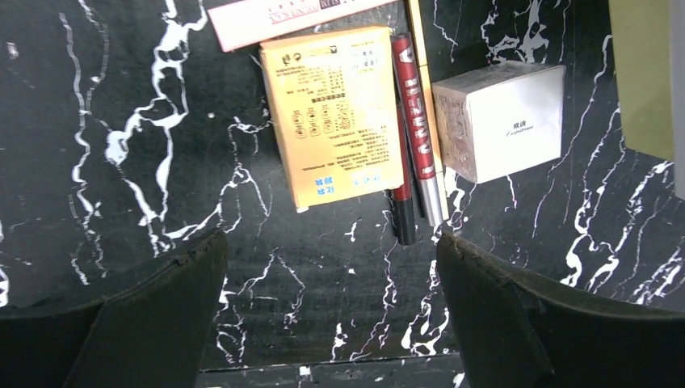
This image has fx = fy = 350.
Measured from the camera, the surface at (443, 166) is 9.9 in away.
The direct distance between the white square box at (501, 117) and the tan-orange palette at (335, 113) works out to 3.6 in.
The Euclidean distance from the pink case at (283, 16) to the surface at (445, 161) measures 5.5 in.
